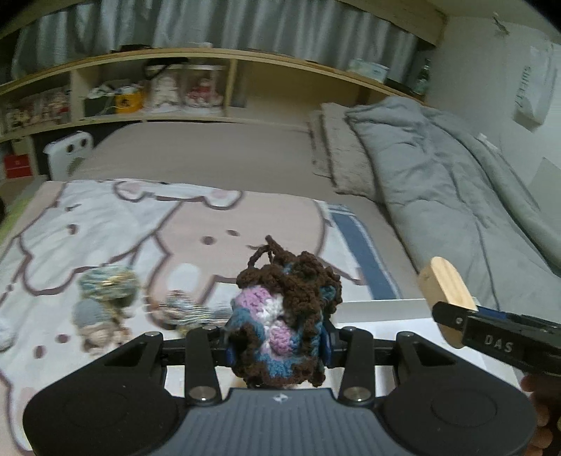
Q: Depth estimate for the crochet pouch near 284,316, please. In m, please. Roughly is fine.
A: 0.12
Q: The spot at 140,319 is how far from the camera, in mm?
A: 308
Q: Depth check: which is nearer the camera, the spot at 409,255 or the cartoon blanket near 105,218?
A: cartoon blanket near 105,218
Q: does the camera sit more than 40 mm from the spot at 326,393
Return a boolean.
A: true
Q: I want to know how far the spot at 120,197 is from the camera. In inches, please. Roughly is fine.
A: 19
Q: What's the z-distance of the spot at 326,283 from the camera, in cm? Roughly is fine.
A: 14
